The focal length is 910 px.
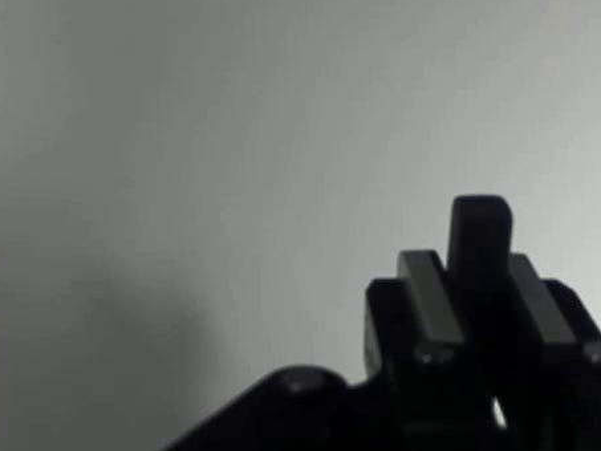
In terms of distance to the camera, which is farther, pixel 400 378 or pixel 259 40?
pixel 259 40

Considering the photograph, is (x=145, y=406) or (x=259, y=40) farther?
(x=259, y=40)

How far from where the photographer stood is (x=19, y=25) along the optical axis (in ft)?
0.958

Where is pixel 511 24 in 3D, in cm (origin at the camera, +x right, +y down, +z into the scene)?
(7.1, -6.8, 30.6)

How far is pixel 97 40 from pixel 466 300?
0.593 ft

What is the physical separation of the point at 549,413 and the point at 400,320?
1.03 inches

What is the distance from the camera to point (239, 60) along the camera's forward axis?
295 millimetres

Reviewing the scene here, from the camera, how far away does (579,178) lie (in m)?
0.292

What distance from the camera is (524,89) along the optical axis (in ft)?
0.982

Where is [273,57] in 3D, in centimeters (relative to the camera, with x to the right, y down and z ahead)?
(-0.9, -5.5, 29.6)

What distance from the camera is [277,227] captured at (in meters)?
0.280

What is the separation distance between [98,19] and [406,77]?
10.2 cm

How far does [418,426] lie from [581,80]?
0.736 ft

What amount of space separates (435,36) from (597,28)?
0.056 metres

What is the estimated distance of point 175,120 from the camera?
0.942ft

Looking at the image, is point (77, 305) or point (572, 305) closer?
point (572, 305)

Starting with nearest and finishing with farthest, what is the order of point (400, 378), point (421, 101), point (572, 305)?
point (400, 378) < point (572, 305) < point (421, 101)

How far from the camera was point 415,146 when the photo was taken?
0.291 m

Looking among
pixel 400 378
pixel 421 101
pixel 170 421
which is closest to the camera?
pixel 400 378

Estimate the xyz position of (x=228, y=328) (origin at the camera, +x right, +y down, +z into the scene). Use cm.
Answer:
(-2.1, 3.0, 27.0)

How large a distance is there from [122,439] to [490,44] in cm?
17.2

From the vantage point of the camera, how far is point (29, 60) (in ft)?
0.948

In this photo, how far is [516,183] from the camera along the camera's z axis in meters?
0.290
